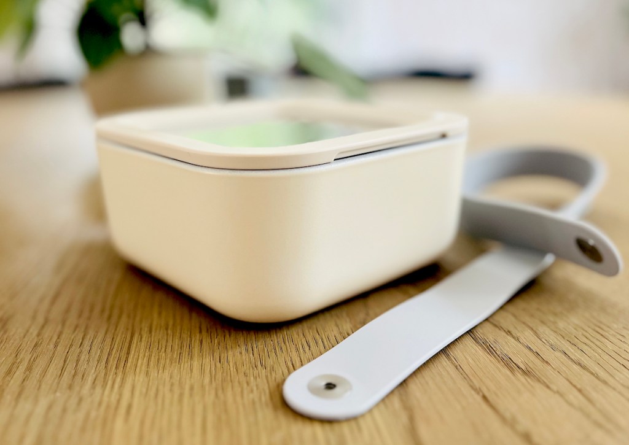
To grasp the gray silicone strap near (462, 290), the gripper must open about 23 mm.
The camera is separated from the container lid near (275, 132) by 339 mm.
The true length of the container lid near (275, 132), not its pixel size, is 168 mm.
